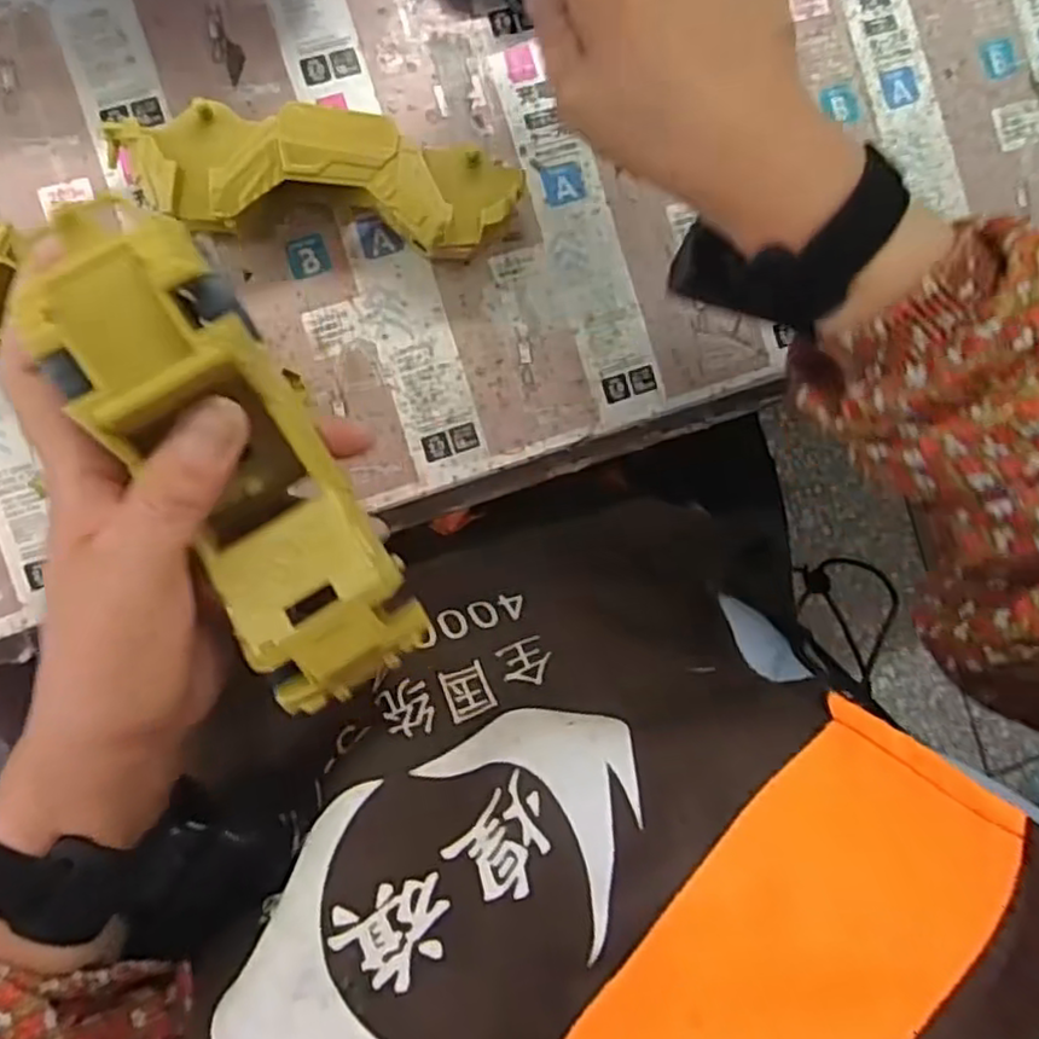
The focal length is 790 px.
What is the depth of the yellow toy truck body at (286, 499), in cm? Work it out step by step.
Edges: (56, 211), (387, 668)
Actual size ≈ 17.9 cm
Apparent size = √((387 − 56)² + (668 − 211)²) = 564 px
Depth = focal length × actual size ÷ apparent size = 790 × 17.9 ÷ 564 = 25.1 cm
